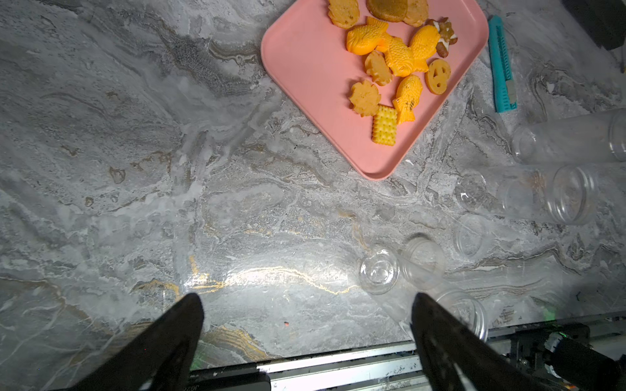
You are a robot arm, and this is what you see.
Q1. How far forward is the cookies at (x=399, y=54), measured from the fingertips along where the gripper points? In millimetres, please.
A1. About 261 mm.

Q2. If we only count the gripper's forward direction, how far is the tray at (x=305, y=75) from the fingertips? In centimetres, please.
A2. Around 23.1 cm to go.

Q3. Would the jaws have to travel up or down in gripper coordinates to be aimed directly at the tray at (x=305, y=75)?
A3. To aim directly at the tray at (x=305, y=75), the end effector must shift, in its own frame, up.

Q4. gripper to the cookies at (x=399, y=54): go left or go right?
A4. For the cookies at (x=399, y=54), it's right.

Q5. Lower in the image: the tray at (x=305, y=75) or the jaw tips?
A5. In the image, the jaw tips appear lower than the tray at (x=305, y=75).

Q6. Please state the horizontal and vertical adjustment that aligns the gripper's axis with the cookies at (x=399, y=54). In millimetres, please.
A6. Move 118 mm to the right and 102 mm up.

